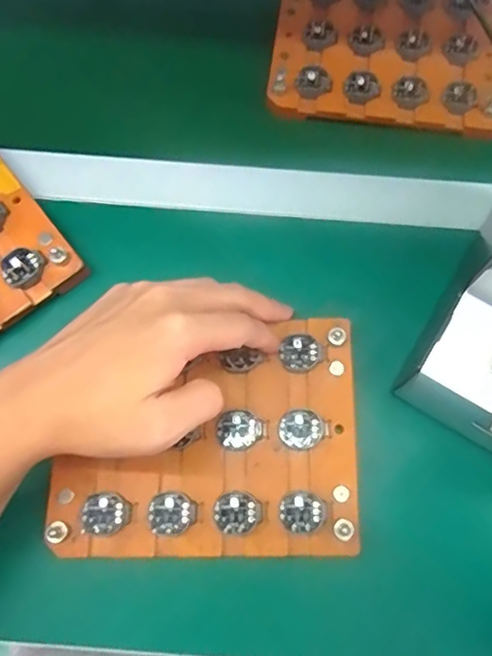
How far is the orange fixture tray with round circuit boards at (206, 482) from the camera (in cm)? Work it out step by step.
Opposite edges: (53, 462), (357, 460)
Real size ≈ 19.2 cm
Size in pixels = √((357 − 53)² + (462 − 460)²) = 304 px
Focal length ≈ 530 px
Depth = focal length × real size ÷ size in pixels = 530 × 19.2 ÷ 304 = 33.5 cm
